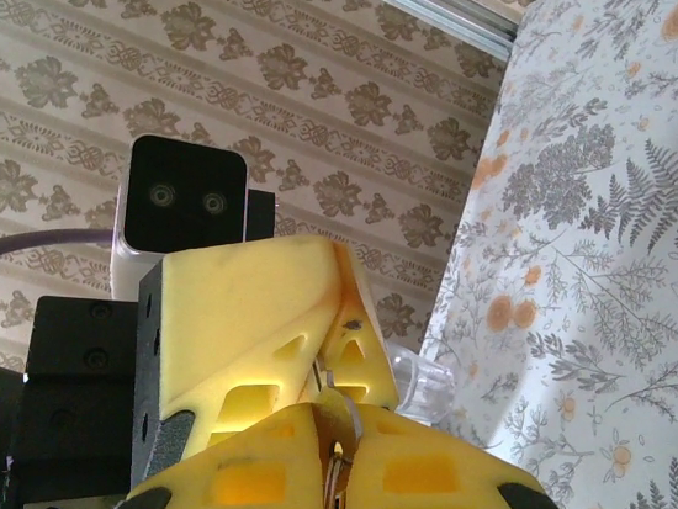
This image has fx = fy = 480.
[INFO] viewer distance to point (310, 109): 686 mm.
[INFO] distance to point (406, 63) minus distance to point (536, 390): 303 mm.
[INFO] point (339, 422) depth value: 83 mm.
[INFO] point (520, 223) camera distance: 523 mm.
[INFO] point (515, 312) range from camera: 481 mm.
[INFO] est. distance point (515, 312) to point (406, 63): 428 mm.
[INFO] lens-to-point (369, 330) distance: 88 mm.
